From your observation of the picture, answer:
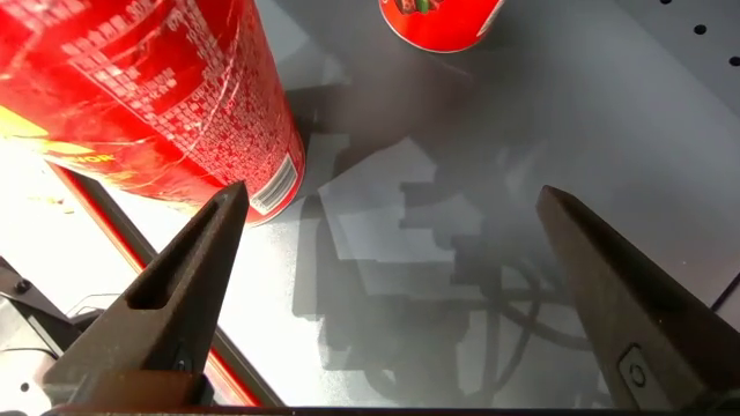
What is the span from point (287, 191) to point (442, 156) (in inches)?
3.70

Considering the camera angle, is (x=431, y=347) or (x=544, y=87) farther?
(x=544, y=87)

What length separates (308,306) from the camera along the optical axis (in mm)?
197

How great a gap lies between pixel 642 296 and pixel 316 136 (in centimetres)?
17.6

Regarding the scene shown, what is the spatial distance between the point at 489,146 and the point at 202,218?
0.181 meters

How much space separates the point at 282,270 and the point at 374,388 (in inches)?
2.99

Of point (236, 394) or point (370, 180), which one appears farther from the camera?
point (370, 180)

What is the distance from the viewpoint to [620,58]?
9.79 inches

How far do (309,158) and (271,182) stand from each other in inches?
2.26

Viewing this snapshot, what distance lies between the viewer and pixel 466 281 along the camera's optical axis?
8.20 inches

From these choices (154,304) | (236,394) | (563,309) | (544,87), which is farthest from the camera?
(544,87)

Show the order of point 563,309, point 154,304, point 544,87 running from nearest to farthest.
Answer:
point 154,304, point 563,309, point 544,87

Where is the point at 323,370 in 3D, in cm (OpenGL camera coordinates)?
(-2.3, -8.3, -19.0)

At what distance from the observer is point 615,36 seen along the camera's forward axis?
9.73 inches

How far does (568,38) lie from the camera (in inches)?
10.08

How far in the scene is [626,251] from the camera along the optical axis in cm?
8.8

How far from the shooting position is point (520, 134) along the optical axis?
0.768 feet

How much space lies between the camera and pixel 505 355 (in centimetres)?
20.1

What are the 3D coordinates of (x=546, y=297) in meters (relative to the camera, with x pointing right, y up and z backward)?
(0.100, -0.051, -0.211)

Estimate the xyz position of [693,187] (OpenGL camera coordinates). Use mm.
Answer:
(199, 12, -229)

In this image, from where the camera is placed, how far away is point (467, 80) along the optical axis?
0.783ft

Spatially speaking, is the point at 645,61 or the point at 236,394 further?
the point at 645,61

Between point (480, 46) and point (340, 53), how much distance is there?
9.1cm
